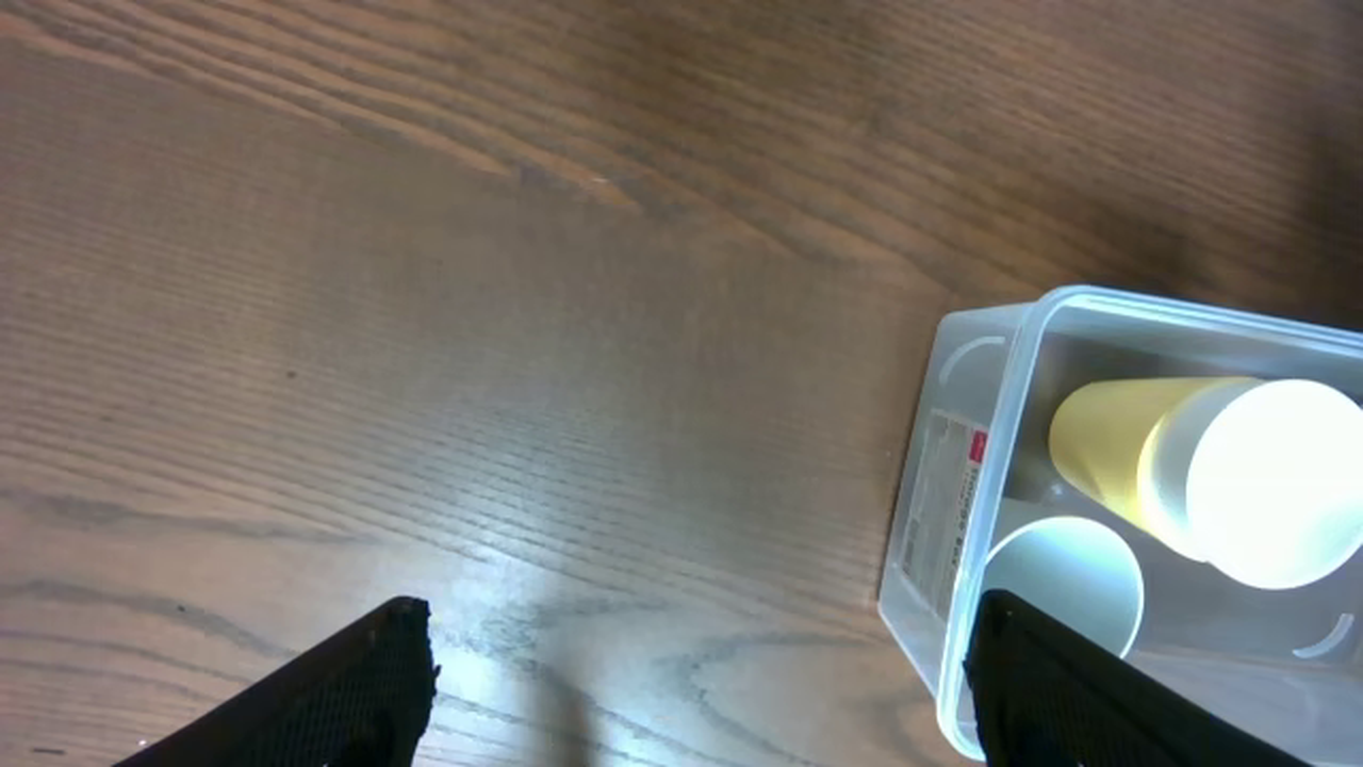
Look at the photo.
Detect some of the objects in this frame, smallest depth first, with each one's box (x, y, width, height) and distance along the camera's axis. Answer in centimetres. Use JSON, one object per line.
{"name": "white cup", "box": [1152, 379, 211, 211], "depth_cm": 24.7}
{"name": "white cup", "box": [982, 516, 162, 142], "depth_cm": 28.3}
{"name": "yellow cup", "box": [1048, 377, 213, 183], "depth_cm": 29.4}
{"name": "clear plastic bin", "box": [880, 288, 483, 477], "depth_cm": 39.0}

